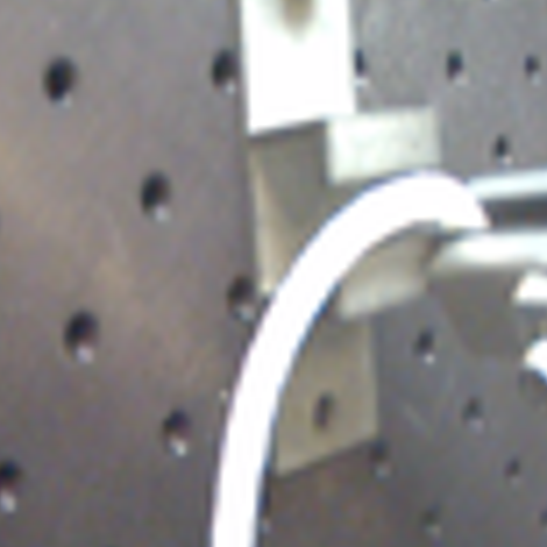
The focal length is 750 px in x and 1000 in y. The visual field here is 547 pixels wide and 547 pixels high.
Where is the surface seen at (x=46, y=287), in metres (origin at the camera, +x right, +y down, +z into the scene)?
(-0.039, 0.002, 0.124)

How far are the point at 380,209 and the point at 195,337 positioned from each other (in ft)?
0.134

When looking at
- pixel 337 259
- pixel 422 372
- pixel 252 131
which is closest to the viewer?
pixel 337 259

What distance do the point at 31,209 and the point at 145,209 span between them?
0.090ft

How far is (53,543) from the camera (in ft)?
0.410

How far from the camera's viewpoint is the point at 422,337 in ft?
0.593

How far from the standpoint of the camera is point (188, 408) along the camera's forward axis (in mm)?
140

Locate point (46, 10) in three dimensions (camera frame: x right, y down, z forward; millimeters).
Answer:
(-39, -34, 122)

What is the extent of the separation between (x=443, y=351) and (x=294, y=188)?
59 mm

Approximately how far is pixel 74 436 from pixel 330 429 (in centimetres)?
5.5

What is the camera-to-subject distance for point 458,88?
7.12 inches

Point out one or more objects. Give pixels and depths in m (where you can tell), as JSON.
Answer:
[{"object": "grey metal clip", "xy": [316, 67], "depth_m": 0.151}, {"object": "cable", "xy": [245, 443]}]

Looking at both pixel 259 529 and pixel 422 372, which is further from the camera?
pixel 422 372

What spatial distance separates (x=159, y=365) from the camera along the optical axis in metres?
0.137

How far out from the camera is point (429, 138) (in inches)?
5.40

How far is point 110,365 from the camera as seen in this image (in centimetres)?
13.1

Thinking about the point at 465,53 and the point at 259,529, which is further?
the point at 465,53

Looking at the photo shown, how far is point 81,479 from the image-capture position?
0.420ft
